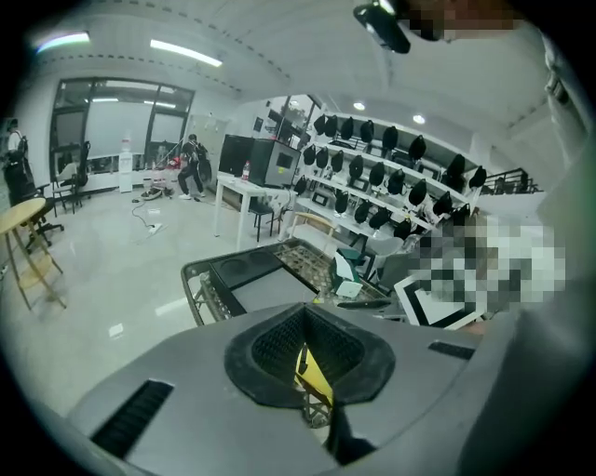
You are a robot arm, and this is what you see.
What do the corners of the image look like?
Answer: Dark, from the fisheye lens
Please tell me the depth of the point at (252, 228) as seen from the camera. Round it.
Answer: 211 centimetres
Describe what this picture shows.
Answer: A wide fisheye view over a grey gripper shows a bright room with a shiny floor, furniture, a few people in the background and shelves lined with rows of dark objects.
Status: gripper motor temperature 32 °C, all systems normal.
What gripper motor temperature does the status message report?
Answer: The gripper motor temperature is reported as 32 °C.
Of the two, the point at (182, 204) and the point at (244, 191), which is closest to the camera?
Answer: The point at (244, 191)
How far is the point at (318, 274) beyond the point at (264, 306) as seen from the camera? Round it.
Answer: 29 centimetres
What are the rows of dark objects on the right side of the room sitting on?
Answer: White shelves
